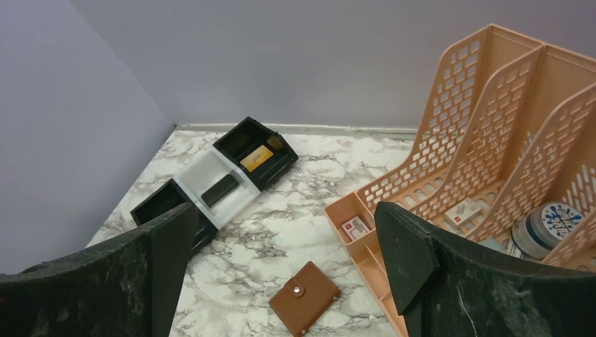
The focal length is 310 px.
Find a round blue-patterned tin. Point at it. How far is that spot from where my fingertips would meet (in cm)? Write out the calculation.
Where the fingertips would meet: at (286, 208), depth ~ 14.9 cm
Round blue-patterned tin: at (545, 227), depth ~ 40.5 cm
Forward = object depth - fingertip depth = 40.5 - 14.9 = 25.6 cm
Right of the fingertips ~ 33.6 cm
Down from the fingertips ~ 5.9 cm
Straight-line distance = sqrt(forward**2 + right**2 + down**2) = sqrt(25.6**2 + 33.6**2 + 5.9**2) = 42.7 cm
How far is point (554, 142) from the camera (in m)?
0.34
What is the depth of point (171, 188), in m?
0.72
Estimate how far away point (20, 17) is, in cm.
65.7
